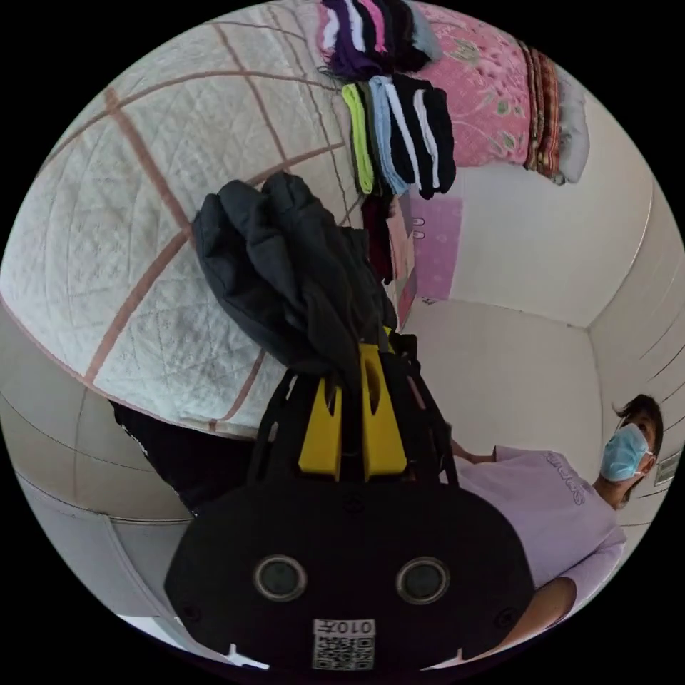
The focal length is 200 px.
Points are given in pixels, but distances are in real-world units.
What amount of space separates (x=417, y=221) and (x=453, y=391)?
1.545m

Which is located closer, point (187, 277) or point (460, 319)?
point (187, 277)

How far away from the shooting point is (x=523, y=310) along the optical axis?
5.724 feet

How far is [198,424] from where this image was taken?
0.859ft

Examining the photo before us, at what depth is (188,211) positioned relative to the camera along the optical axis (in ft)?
0.480

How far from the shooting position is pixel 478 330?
5.971ft

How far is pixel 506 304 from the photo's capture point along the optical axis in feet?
5.976

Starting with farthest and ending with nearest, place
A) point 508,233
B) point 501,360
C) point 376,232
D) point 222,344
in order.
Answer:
1. point 501,360
2. point 508,233
3. point 376,232
4. point 222,344

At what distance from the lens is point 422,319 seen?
209.0 centimetres

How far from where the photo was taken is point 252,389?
0.309 m

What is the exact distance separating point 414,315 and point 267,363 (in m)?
2.061

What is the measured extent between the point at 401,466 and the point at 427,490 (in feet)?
0.047

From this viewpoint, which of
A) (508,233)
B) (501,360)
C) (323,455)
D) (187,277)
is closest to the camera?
(323,455)

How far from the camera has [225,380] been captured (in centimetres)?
26.0

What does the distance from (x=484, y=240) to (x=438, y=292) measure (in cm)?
83.3

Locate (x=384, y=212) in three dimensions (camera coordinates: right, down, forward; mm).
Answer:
(136, -467, 585)

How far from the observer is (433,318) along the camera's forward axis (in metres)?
2.049

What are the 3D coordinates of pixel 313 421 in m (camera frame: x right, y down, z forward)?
(-0.013, 0.029, 0.078)

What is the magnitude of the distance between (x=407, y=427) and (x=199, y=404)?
288mm

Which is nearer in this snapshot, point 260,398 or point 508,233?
point 260,398

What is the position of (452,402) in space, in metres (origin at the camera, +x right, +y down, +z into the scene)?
(0.959, 0.477, 1.613)

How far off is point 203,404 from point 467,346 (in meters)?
2.114

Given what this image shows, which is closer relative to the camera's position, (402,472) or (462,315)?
(402,472)
